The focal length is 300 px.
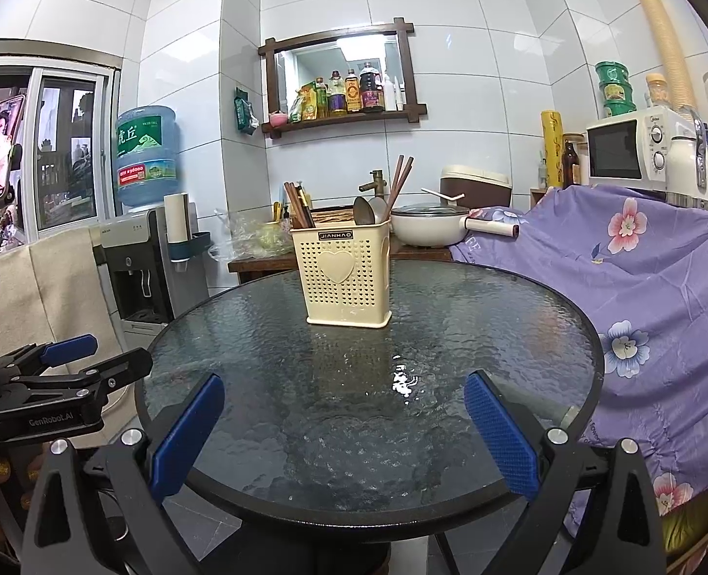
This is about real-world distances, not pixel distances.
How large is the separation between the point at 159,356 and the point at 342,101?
1233 mm

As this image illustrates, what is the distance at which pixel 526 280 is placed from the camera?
600 millimetres

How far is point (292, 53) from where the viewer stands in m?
1.171

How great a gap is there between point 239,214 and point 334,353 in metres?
0.920

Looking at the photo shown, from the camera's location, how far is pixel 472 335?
403mm

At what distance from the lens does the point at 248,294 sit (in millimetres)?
676

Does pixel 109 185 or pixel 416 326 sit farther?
pixel 109 185

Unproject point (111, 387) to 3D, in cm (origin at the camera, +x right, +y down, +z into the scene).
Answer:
(-13.2, 5.5, 11.7)

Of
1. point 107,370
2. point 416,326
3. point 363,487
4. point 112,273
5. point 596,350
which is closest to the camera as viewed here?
point 107,370

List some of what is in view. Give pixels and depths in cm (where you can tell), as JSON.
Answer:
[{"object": "dark spoon", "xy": [365, 211], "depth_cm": 43.7}, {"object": "white pot", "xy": [431, 223], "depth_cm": 91.8}, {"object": "round glass table", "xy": [373, 401]}, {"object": "cream perforated utensil holder", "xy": [347, 274], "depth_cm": 43.9}]

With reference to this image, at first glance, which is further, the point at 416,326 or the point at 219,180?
the point at 219,180

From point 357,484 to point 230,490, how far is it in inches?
3.97

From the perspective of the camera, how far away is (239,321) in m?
0.526

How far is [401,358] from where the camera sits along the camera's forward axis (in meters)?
0.370

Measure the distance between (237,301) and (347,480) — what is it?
20.67 inches

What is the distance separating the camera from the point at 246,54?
1.048 metres

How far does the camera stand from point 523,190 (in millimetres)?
1228

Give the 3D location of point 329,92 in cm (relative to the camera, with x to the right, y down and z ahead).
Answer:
(-10.6, -89.2, 116.2)
